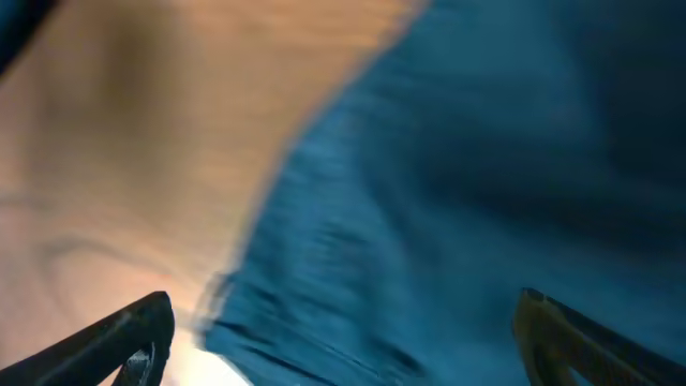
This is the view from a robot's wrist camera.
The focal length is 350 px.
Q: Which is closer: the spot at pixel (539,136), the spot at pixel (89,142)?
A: spot at pixel (539,136)
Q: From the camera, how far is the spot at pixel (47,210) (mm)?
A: 277
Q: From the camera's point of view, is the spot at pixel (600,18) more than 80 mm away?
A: Yes.
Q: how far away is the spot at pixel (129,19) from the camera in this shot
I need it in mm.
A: 277
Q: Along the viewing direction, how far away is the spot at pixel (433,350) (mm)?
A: 192
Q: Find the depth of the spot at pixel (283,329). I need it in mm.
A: 216
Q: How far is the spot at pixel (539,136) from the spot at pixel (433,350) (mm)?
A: 132
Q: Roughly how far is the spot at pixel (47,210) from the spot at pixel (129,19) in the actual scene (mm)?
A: 167
